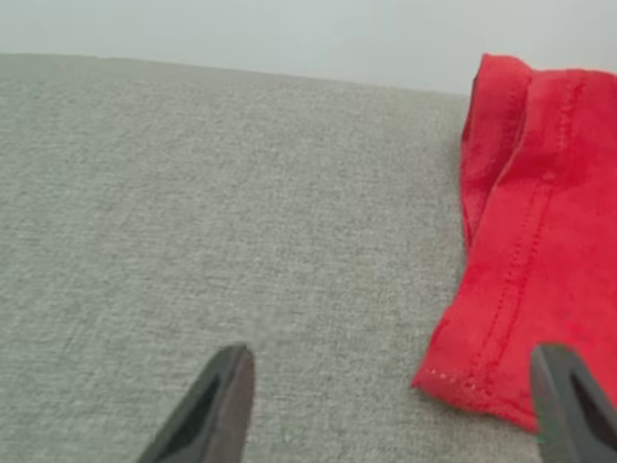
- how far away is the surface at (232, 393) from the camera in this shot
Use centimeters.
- 9.4 centimeters.
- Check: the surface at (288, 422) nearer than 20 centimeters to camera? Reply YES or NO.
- YES.
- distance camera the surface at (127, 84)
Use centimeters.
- 33.3 centimeters.
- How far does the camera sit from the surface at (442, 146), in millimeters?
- 276 millimeters.
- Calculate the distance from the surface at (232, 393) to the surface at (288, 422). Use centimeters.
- 6.6 centimeters.
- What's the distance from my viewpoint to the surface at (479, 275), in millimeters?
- 184 millimeters.
